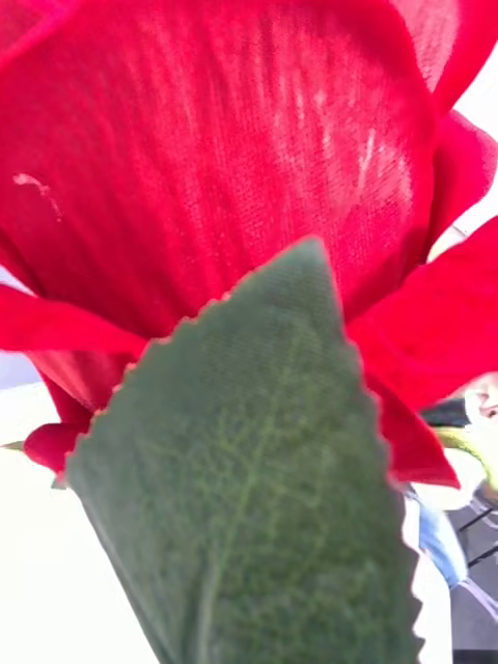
Depth reading at the point at [16, 566]? Roughly is fine. 381 mm
Could you estimate how far the point at [85, 546] is from the camera? Roughly is fine. 439 mm
Based on this photo, what's the distance between the point at [131, 654] and the point at [36, 526]? Roughly is fine. 156 mm
